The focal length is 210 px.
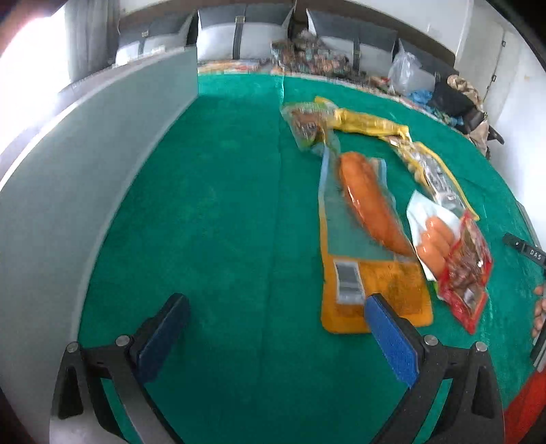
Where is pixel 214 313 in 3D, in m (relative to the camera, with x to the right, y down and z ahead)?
(-0.035, 0.045, 0.111)

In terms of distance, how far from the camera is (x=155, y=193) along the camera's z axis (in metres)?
0.159

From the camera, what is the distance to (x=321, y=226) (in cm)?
15.3

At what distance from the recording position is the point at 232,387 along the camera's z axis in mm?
87

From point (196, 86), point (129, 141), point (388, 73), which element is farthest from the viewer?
point (388, 73)

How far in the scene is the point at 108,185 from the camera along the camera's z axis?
0.426 feet

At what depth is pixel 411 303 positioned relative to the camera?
0.392 ft

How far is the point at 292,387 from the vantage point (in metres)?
0.090

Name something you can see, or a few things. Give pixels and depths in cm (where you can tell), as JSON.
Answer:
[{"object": "green cloth", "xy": [222, 204], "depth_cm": 15.8}, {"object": "yellow packet", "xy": [369, 123], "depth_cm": 24.9}, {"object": "greenish packet", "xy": [307, 124], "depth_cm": 20.5}, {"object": "clear yellow-edged packet", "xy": [433, 174]}, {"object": "red sausage packet", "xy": [454, 259], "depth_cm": 12.1}, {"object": "long orange sausage pack", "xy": [369, 239], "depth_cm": 14.9}]

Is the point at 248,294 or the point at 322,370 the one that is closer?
the point at 322,370

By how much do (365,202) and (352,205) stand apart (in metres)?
0.011

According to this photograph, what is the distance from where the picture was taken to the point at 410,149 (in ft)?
0.685

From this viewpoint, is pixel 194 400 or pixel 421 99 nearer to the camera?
pixel 194 400

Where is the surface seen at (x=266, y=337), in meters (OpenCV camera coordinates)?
(-0.005, 0.057, 0.106)

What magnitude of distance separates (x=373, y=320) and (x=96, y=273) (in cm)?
18.6

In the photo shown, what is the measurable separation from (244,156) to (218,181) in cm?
4.3

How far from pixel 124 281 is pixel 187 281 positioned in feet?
0.159

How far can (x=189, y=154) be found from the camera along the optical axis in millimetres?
193
